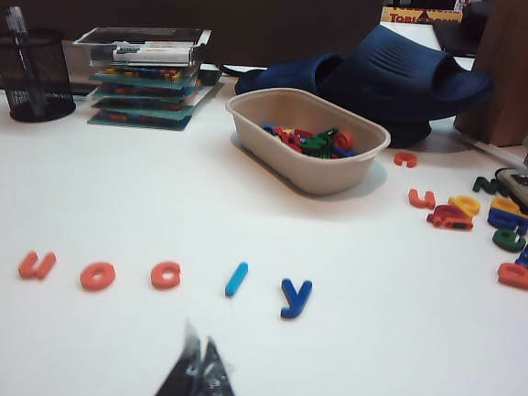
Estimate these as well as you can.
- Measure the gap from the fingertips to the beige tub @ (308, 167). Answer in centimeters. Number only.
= 30.0
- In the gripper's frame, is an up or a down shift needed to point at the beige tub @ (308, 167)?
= down
